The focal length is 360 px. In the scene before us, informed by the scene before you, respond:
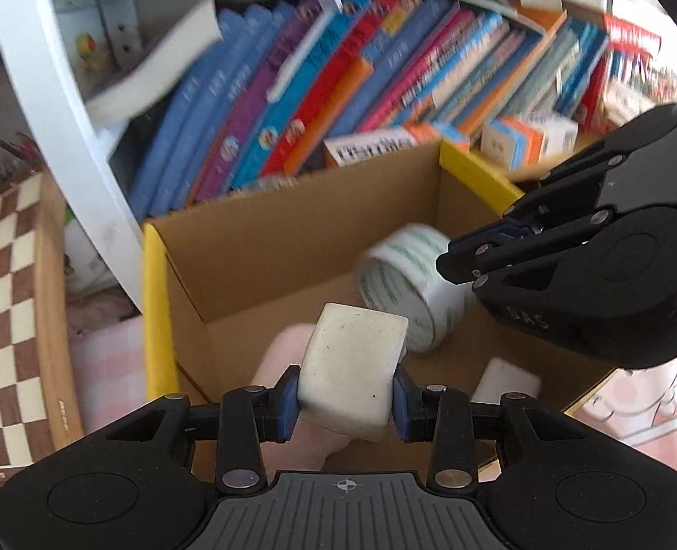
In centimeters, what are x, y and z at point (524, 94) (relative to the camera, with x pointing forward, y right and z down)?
(37.7, 23.4, -23.3)

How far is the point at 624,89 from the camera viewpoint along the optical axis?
15.15 inches

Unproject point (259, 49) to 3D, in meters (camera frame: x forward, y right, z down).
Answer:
(0.276, -0.072, -0.203)

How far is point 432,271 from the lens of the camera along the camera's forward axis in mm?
214

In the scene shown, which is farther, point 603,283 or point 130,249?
point 130,249

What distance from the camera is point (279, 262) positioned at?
0.943 ft

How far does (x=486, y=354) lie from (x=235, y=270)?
0.678 feet

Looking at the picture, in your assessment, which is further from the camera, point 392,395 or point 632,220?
point 392,395

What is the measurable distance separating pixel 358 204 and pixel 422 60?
184mm

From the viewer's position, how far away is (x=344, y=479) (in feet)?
0.20

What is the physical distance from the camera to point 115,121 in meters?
0.23

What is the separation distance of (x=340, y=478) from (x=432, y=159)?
262 millimetres

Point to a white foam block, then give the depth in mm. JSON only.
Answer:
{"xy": [352, 369], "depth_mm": 134}

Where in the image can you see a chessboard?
[2,318]

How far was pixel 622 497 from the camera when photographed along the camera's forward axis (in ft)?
0.14

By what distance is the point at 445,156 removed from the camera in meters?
0.27

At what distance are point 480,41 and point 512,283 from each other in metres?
0.35

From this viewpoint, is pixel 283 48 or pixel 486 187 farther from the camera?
pixel 283 48

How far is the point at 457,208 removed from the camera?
11.05 inches
